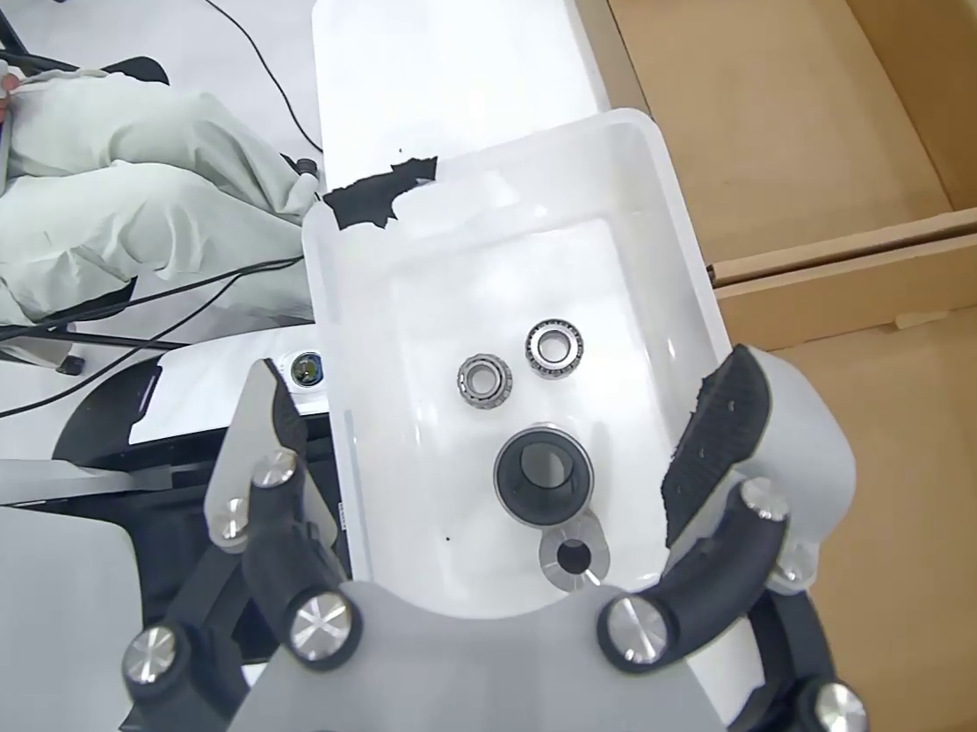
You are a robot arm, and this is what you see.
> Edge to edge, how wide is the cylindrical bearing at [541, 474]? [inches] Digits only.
2
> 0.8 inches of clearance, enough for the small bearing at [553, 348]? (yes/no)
No
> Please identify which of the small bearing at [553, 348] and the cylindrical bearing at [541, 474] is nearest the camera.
cylindrical bearing
